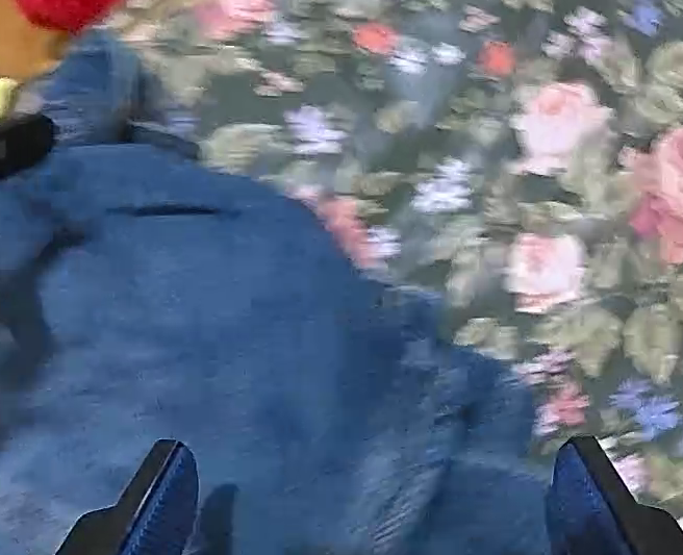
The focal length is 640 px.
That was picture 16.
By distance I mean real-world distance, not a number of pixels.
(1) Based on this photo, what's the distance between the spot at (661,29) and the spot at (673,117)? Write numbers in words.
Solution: Forty-four millimetres.
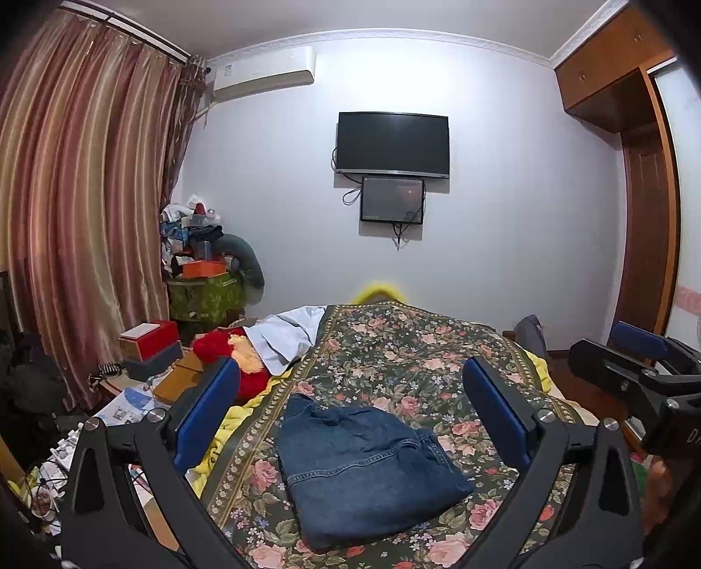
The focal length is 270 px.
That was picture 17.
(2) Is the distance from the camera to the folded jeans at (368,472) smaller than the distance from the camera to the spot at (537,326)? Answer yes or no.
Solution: Yes.
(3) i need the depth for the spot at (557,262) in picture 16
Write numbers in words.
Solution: Two hundred thirty-four millimetres.
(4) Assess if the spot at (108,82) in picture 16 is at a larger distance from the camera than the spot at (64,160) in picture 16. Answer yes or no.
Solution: Yes.
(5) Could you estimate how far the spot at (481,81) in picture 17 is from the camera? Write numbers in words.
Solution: One thousand four hundred fourteen millimetres.
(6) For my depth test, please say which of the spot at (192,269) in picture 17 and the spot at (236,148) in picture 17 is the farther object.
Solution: The spot at (236,148) in picture 17.
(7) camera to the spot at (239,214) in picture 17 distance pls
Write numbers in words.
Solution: One thousand eight hundred sixty-nine millimetres.
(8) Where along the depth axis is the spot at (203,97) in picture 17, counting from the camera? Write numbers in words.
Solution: One thousand seven hundred five millimetres.
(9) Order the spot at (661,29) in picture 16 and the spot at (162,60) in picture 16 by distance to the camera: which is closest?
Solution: The spot at (661,29) in picture 16.
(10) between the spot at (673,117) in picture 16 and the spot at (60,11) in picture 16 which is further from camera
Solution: The spot at (60,11) in picture 16.
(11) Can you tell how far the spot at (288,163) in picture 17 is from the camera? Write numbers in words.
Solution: One thousand seven hundred forty-nine millimetres.
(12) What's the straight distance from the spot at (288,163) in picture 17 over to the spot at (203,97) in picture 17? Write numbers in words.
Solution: One thousand one hundred seventy-nine millimetres.
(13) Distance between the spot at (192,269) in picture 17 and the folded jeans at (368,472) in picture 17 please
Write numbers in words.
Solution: One thousand five hundred forty millimetres.
